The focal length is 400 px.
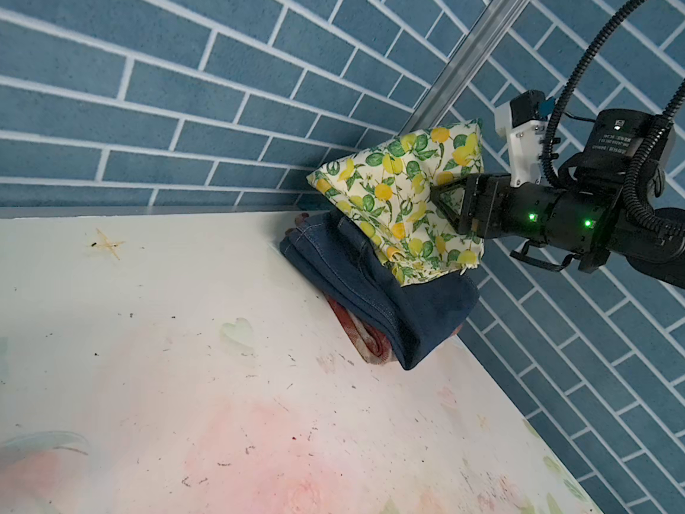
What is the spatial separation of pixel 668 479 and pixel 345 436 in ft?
1.840

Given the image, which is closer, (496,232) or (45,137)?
(45,137)

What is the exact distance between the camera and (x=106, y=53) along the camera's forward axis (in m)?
0.328

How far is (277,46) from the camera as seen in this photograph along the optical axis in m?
0.429

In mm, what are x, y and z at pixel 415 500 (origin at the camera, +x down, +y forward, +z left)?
(226, 364, -72)

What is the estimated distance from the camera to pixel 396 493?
356 millimetres

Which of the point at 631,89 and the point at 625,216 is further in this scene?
the point at 631,89

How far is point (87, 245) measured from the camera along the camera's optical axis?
35.0cm

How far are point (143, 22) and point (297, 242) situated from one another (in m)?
0.240

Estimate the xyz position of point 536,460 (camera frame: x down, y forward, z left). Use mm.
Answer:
(282, 550, -287)

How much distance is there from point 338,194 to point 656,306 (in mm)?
482

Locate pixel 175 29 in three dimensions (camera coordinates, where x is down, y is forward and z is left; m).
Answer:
(-0.166, 0.352, 0.134)

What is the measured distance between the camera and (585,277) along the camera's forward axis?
0.618 meters

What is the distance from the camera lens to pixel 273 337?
0.405 meters

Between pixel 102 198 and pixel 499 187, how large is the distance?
16.28 inches

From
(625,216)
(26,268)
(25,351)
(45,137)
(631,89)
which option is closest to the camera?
(25,351)

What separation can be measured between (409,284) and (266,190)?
0.241 meters

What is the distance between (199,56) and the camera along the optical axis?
1.250 feet

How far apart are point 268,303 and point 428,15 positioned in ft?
1.309

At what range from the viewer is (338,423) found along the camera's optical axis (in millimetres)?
376

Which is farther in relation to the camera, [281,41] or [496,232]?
[496,232]

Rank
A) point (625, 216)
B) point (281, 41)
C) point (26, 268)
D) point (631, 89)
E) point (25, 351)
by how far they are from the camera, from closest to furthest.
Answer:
point (25, 351) < point (26, 268) < point (625, 216) < point (281, 41) < point (631, 89)

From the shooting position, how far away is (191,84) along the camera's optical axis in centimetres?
39.3
